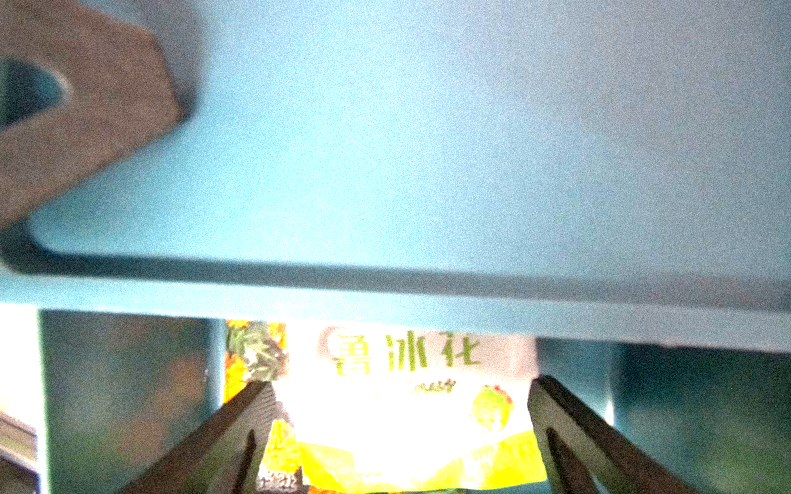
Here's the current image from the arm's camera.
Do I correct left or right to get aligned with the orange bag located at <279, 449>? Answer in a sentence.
For alignment with the orange bag located at <279, 449>, the direction of travel is left.
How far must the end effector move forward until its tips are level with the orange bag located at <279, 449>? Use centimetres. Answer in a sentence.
In the pointing direction, the distance still to close between the jaws and the orange bag located at <279, 449> is 1.1 cm.
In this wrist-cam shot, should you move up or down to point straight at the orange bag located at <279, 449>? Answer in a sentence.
In the camera picture, the vertical way to aim at the orange bag located at <279, 449> is down.
